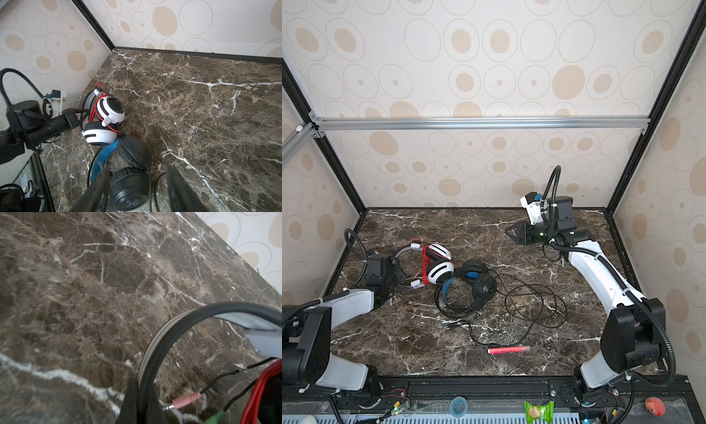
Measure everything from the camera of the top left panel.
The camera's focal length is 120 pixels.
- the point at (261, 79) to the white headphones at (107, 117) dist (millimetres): 411
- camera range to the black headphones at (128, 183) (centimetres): 25
